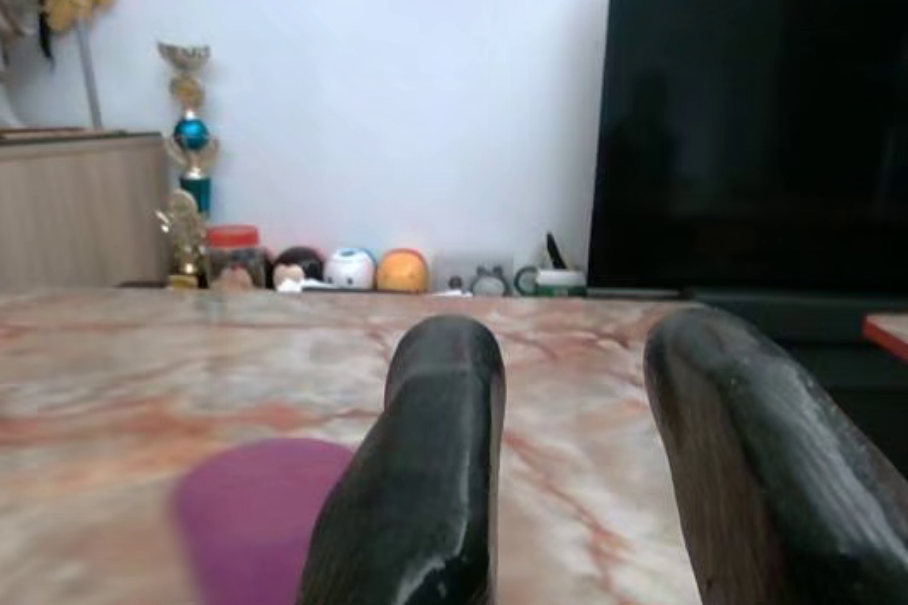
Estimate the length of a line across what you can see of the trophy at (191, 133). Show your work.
True size ≈ 30.2 cm
Edges: (185, 46), (196, 204)
Apparent size = √((196 − 185)² + (204 − 46)²) = 158 px
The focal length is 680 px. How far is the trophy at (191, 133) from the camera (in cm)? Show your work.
Depth = focal length × true size / apparent size = 680 × 30.2 / 158 = 130.0 cm
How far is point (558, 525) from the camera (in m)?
0.382
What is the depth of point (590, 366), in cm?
63.0
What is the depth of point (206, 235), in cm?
126.9
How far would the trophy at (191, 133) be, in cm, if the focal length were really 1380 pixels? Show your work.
Depth = focal length × true size / apparent size = 1380 × 30.2 / 158 = 263.8 cm
